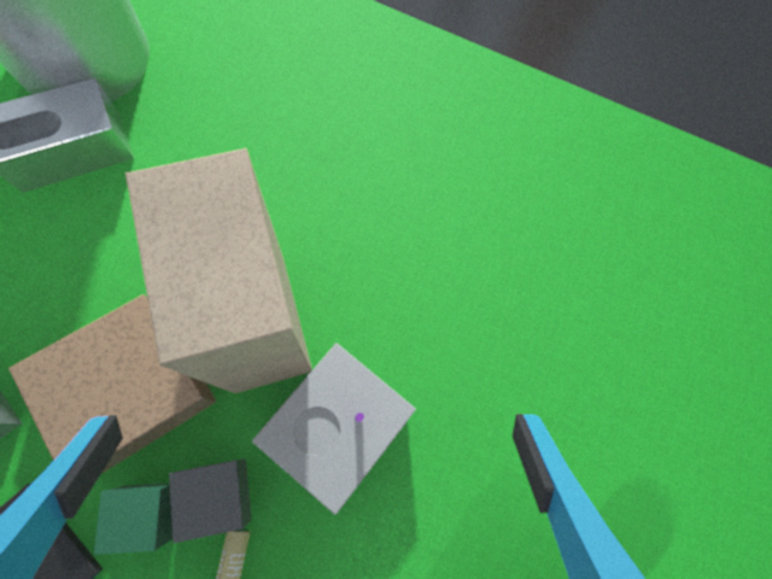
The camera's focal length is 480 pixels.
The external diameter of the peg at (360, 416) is 5 millimetres.
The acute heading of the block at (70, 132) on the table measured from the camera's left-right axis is 24°.
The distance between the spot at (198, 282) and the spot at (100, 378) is 146 millimetres.
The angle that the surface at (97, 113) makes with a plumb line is 90°.
